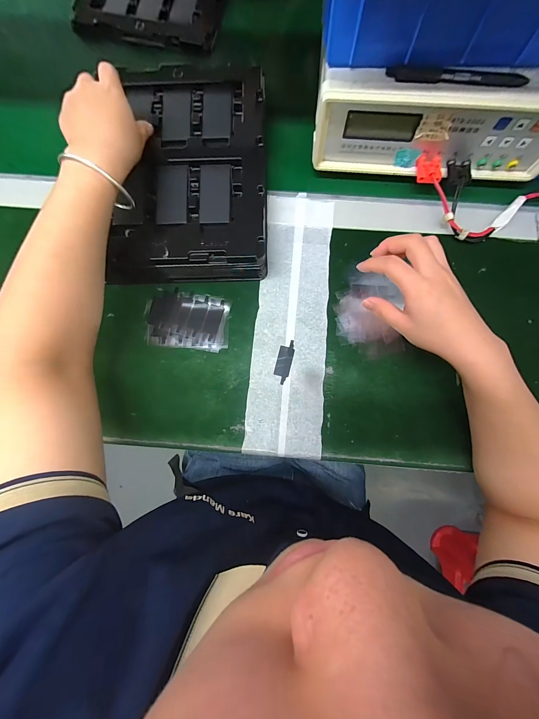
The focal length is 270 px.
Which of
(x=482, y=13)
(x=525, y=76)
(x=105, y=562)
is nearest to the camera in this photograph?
(x=105, y=562)

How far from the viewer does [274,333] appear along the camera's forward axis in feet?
1.123

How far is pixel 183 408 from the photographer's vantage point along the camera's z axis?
329 mm

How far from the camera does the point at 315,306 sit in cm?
34.7

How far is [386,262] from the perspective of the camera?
0.819 ft

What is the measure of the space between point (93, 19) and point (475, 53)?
54.0 cm

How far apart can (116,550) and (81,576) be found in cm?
2.3

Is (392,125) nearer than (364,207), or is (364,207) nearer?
(392,125)

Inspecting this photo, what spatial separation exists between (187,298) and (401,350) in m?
0.279

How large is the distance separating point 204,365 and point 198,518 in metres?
0.167

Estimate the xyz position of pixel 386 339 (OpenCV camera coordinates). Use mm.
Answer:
(147, -25, 334)

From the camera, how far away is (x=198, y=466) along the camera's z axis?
0.488m

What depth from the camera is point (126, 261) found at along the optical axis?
1.185ft

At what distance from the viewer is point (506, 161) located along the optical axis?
1.075ft

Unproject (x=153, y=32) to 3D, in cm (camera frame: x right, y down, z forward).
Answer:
(-17.5, -49.8, 42.5)

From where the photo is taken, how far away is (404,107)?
288mm

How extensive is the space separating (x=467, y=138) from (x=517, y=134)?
4.9cm

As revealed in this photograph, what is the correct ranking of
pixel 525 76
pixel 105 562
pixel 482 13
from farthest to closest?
pixel 525 76
pixel 482 13
pixel 105 562

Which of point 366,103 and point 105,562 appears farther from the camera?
point 366,103

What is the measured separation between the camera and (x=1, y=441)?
20.7cm

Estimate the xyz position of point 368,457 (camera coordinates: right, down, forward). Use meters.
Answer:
(0.116, 0.115, 0.309)

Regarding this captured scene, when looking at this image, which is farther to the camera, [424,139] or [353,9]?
[424,139]

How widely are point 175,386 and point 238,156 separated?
288mm
